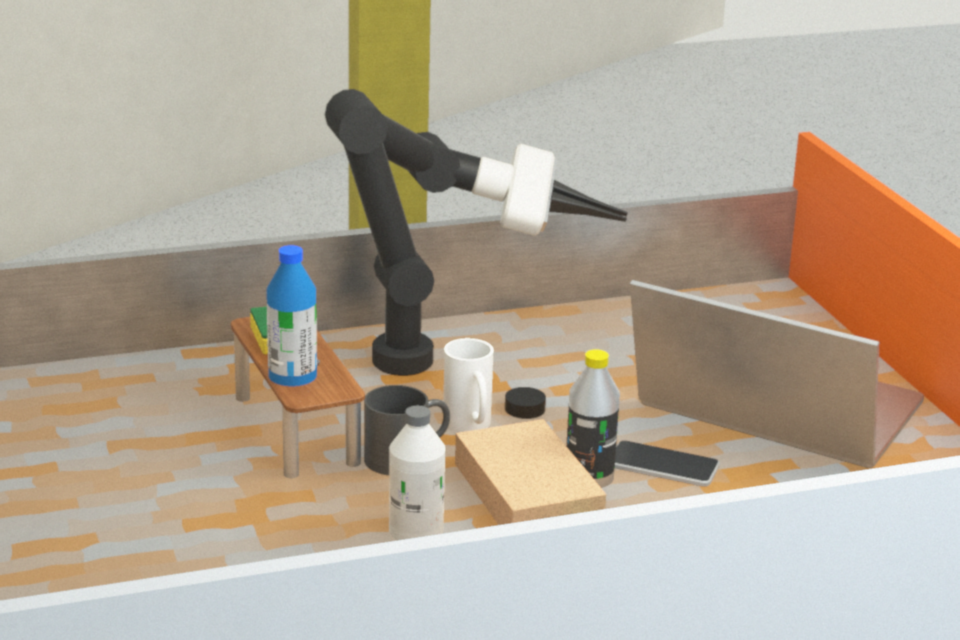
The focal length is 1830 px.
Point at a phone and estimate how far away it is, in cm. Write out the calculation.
Position in the image: (665, 463)
Edge pixels: (616, 453), (714, 473)
Span in pixels = sqrt((714 - 616)**2 + (473 - 453)**2) = 100 px
Real span ~ 13.5 cm
Depth = focal length * real span / span in pixels = 1830 * 13.5 / 100 = 247.1 cm
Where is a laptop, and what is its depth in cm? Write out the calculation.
Position in the image: (765, 376)
Edge pixels: (634, 345), (913, 414)
Span in pixels = sqrt((913 - 634)**2 + (414 - 345)**2) = 287 px
Real span ~ 41.4 cm
Depth = focal length * real span / span in pixels = 1830 * 41.4 / 287 = 264.0 cm
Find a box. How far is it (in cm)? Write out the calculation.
Position in the image: (525, 473)
Edge pixels: (467, 480), (579, 463)
Span in pixels = sqrt((579 - 467)**2 + (480 - 463)**2) = 113 px
Real span ~ 14.9 cm
Depth = focal length * real span / span in pixels = 1830 * 14.9 / 113 = 241.3 cm
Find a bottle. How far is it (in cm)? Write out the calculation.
Position in the image: (291, 322)
Edge pixels: (292, 246), (292, 385)
Span in pixels = 385 - 246 = 139 px
Real span ~ 18.7 cm
Depth = focal length * real span / span in pixels = 1830 * 18.7 / 139 = 246.2 cm
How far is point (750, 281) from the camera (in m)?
3.005
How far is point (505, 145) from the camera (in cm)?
616.3
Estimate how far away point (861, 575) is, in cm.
192.2
